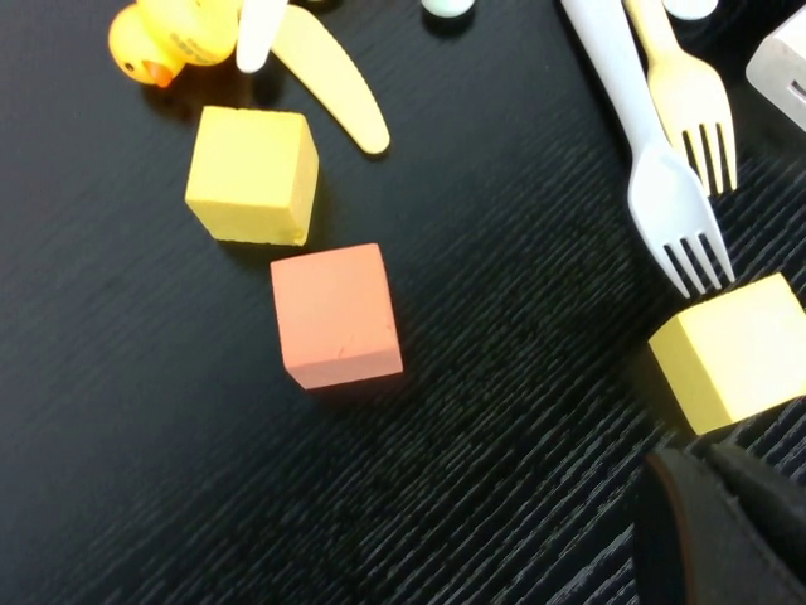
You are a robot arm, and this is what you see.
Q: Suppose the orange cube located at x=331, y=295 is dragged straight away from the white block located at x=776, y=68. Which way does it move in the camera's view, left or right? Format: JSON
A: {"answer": "left"}
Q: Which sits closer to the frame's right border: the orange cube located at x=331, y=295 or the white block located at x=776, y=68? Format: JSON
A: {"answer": "the white block"}
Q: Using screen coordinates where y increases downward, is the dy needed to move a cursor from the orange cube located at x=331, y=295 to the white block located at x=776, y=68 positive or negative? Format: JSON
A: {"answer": "negative"}
